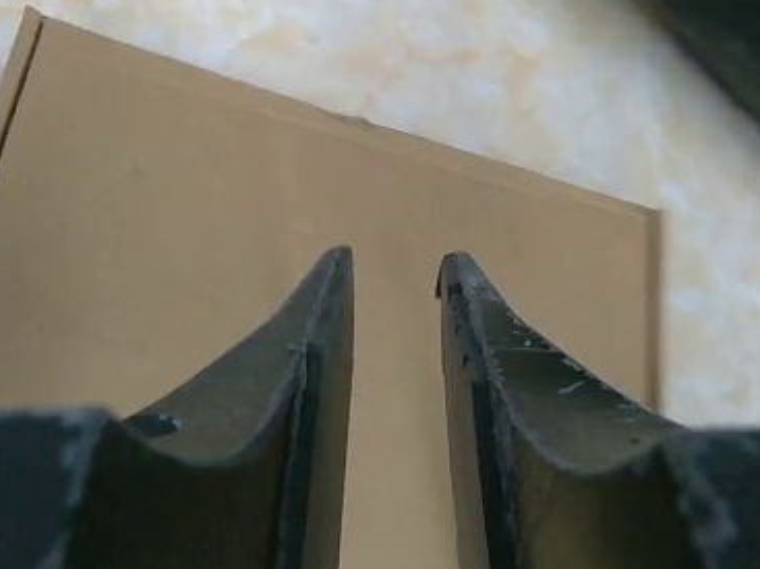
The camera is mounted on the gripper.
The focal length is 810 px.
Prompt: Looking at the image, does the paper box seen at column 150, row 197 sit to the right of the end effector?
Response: No.

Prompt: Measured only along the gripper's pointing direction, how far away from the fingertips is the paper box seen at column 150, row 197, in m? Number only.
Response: 0.078

